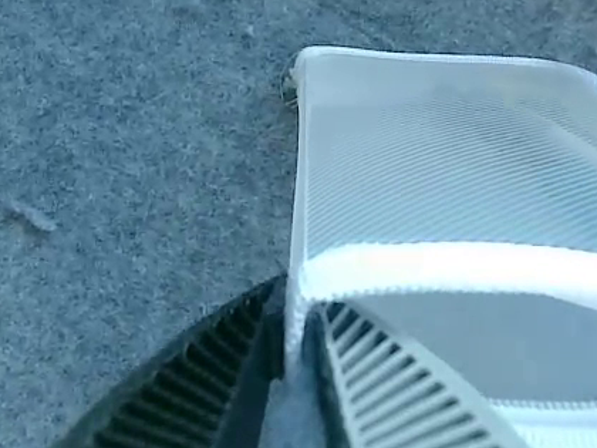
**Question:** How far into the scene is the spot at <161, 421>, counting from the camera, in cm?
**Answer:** approx. 9.5 cm

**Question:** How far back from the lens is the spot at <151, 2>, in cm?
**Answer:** approx. 31.4 cm

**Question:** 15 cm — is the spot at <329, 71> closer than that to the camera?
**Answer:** no

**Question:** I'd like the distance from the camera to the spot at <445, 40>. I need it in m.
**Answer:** approx. 0.297 m

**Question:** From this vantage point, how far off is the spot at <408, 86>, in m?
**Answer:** approx. 0.291 m

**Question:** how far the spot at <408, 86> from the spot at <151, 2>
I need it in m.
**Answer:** approx. 0.133 m

